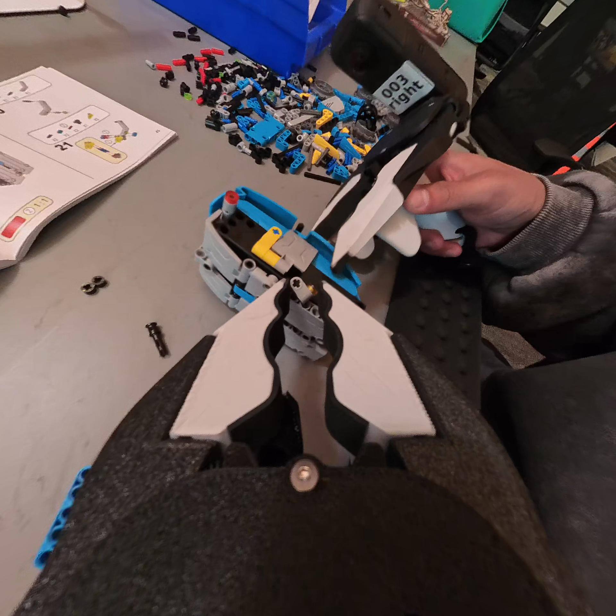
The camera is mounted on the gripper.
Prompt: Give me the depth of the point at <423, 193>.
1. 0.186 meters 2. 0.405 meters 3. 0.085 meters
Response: 1

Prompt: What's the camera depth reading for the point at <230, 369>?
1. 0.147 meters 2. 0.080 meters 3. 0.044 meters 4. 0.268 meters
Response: 2

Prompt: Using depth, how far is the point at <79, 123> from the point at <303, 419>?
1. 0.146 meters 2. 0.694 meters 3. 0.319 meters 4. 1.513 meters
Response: 3

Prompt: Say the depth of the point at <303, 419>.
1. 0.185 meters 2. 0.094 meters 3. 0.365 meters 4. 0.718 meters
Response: 1

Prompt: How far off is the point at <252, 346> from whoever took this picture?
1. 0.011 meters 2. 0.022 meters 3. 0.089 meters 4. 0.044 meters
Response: 3

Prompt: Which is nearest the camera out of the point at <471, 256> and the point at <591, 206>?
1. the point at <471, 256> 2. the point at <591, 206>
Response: 2

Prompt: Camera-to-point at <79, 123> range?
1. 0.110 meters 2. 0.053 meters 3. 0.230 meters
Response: 3

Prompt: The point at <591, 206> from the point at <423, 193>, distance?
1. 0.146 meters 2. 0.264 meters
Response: 1

